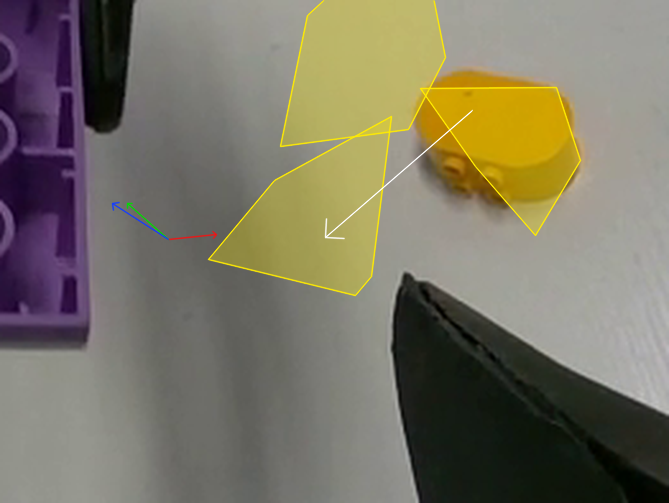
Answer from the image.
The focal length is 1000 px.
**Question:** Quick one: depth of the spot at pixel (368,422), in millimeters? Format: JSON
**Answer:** {"value_mm": 409}

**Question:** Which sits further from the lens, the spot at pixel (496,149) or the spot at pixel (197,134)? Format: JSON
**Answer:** {"value": "spot at pixel (197,134)"}

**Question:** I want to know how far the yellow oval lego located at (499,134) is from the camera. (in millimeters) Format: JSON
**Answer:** {"value_mm": 408}

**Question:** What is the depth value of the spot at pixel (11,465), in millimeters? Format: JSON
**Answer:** {"value_mm": 447}

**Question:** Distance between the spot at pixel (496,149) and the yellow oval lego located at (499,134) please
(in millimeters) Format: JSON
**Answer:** {"value_mm": 7}

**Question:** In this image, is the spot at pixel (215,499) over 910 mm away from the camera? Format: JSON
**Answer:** {"value": false}

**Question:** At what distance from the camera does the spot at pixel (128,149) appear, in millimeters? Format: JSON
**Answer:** {"value_mm": 502}

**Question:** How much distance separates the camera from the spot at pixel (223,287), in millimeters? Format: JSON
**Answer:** {"value_mm": 452}

